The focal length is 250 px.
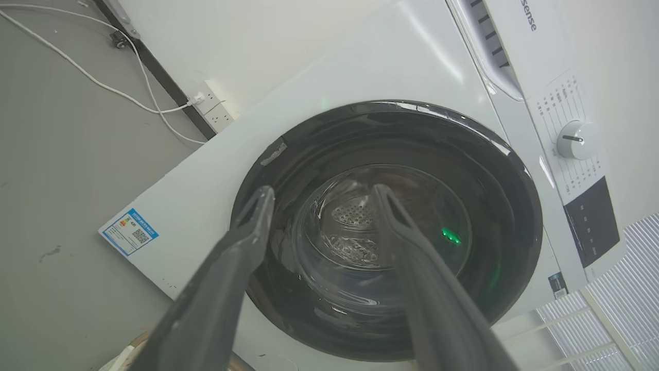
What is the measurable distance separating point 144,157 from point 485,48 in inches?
33.49

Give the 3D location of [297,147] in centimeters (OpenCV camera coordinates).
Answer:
(-4.5, -4.3, 35.9)

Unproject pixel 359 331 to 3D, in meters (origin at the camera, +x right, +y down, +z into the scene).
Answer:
(0.058, 0.299, 0.490)

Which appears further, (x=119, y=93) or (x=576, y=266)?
(x=119, y=93)

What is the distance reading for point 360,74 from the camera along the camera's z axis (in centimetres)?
34.5

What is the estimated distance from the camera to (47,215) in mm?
458

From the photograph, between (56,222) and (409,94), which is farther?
(56,222)

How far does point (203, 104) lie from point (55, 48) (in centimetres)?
44.4

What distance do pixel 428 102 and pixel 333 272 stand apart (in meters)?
0.365

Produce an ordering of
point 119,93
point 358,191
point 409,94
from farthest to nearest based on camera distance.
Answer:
point 119,93 > point 358,191 > point 409,94

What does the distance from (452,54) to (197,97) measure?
0.972 metres

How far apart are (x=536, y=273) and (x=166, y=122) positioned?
111.3cm

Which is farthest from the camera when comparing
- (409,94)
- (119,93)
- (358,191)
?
(119,93)

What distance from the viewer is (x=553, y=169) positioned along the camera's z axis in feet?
1.306

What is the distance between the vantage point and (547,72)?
13.64 inches

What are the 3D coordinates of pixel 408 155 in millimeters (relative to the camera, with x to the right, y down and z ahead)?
(116, -33, 370)

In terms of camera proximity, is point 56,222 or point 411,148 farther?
point 56,222

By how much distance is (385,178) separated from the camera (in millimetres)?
419

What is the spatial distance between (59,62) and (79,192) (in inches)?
16.29

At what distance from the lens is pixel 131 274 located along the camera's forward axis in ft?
1.739

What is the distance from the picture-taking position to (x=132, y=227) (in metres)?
0.495

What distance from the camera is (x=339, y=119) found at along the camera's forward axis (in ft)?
1.132

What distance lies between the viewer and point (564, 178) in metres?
0.404
